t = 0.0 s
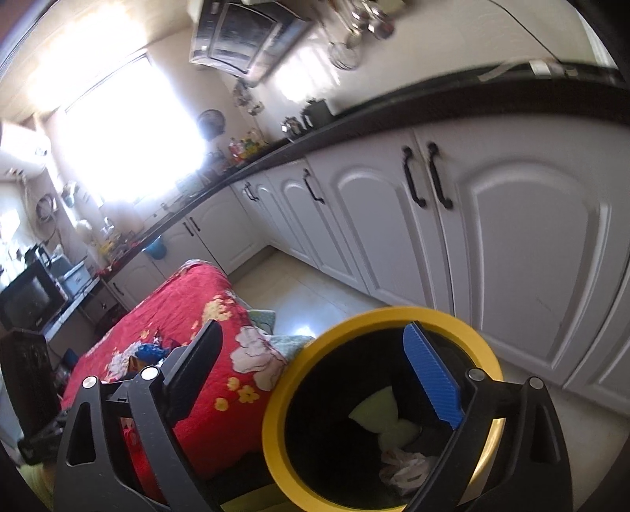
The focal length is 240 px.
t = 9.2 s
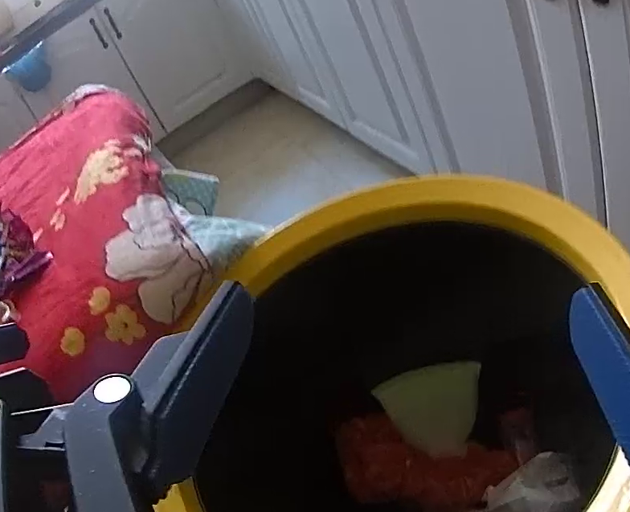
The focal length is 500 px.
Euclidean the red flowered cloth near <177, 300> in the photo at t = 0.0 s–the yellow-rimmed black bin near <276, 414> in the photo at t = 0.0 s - 17.4 in
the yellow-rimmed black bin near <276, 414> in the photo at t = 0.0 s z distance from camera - 9.9 in
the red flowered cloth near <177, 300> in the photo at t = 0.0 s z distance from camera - 21.8 in
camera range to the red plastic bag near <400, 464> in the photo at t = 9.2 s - 14.6 in
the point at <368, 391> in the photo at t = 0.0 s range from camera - 14.7 in
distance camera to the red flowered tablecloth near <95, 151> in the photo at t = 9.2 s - 17.5 in
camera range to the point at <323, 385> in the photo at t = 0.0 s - 12.6 in
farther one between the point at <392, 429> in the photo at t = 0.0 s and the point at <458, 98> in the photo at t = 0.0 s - the point at <392, 429> in the photo at t = 0.0 s
